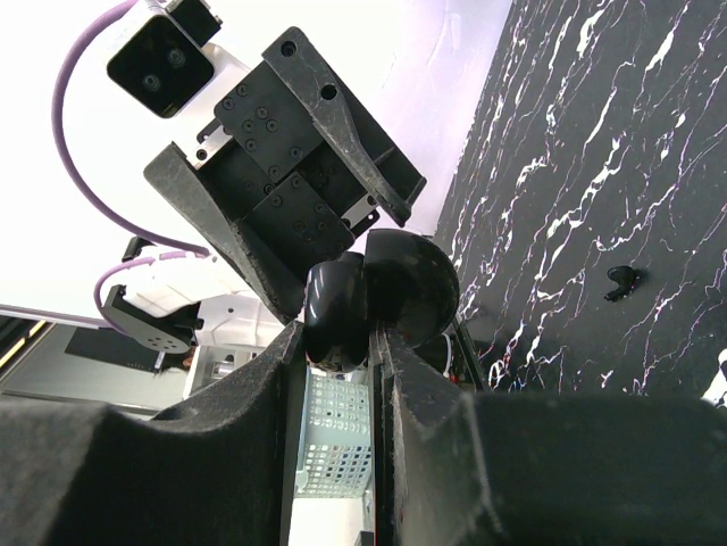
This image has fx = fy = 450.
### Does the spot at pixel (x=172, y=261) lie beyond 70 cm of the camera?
no

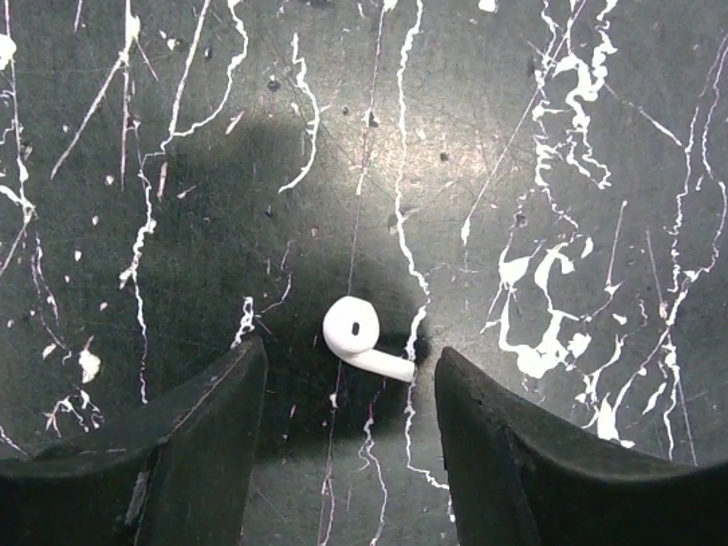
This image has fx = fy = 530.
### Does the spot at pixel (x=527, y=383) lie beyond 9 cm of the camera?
yes

